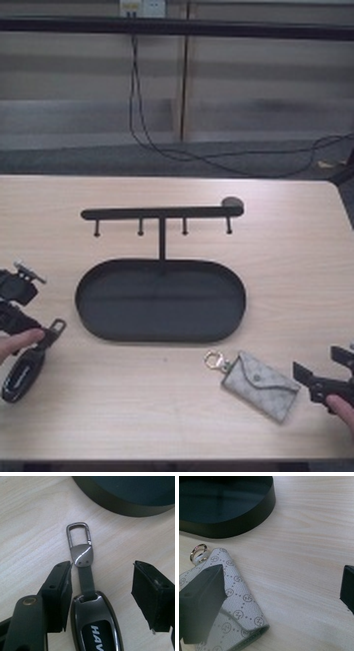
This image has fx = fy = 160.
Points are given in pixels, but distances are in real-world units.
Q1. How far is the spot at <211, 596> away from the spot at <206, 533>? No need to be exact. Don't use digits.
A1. seven inches

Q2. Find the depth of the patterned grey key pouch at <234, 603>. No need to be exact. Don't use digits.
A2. five inches

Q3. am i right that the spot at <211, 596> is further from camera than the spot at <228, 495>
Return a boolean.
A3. false

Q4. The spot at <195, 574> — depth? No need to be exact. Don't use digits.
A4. seven inches

